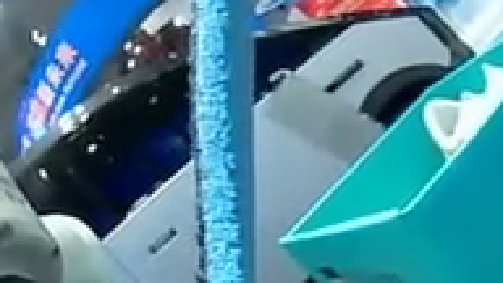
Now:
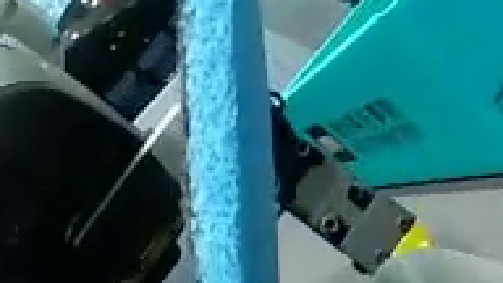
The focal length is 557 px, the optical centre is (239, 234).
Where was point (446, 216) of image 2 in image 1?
out of view
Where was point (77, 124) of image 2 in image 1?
out of view
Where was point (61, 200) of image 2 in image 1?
out of view
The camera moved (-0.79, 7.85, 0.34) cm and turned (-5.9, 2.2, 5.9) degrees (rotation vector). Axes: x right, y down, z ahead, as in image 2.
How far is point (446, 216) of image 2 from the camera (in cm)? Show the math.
In image 1: out of view, so can't triangulate
Depth by eye: about 40.0 cm
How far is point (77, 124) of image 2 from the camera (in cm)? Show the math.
In image 1: out of view, so can't triangulate
Depth by eye: about 14.1 cm
